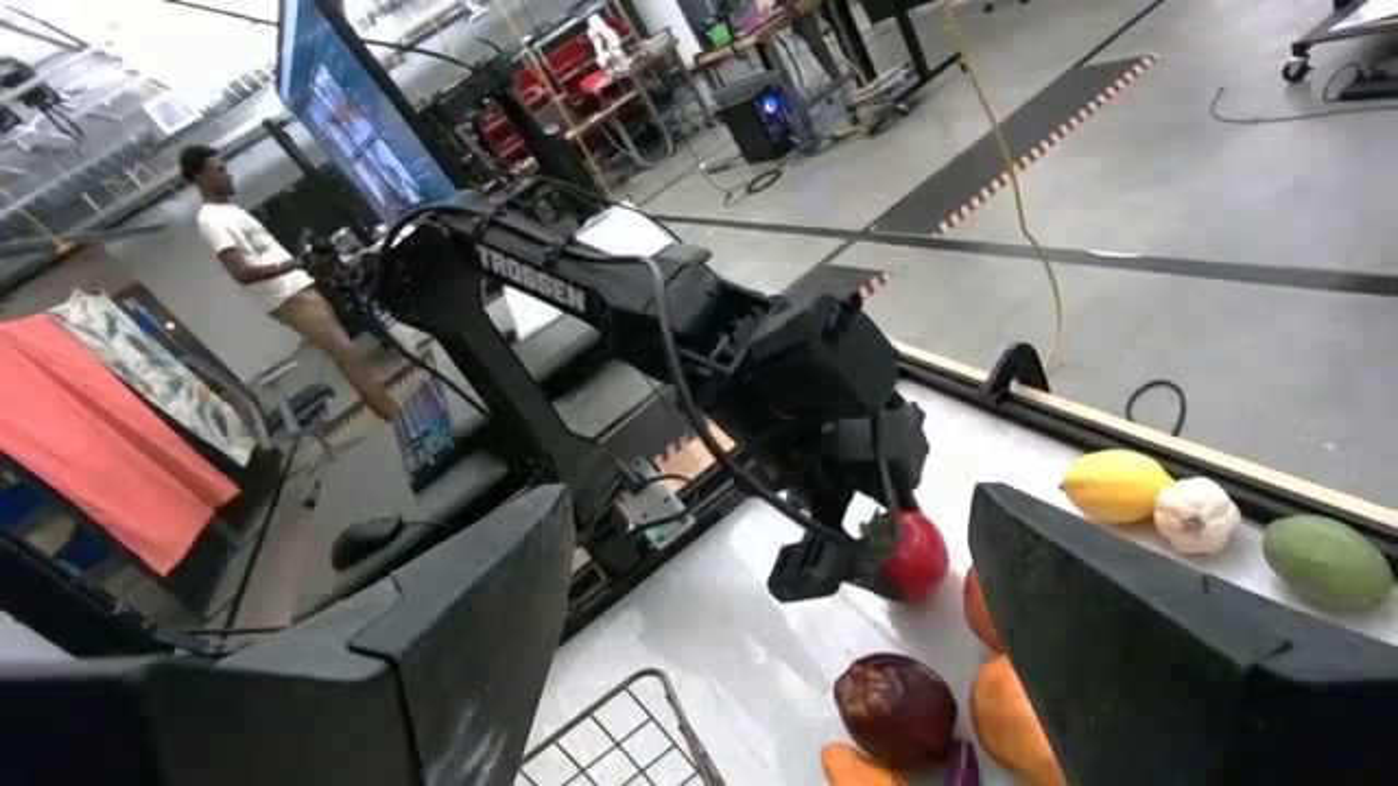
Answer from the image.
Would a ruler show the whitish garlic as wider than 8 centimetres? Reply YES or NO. NO.
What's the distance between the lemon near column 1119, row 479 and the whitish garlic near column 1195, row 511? 5.4 centimetres.
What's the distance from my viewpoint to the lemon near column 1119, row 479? 50.4 centimetres.
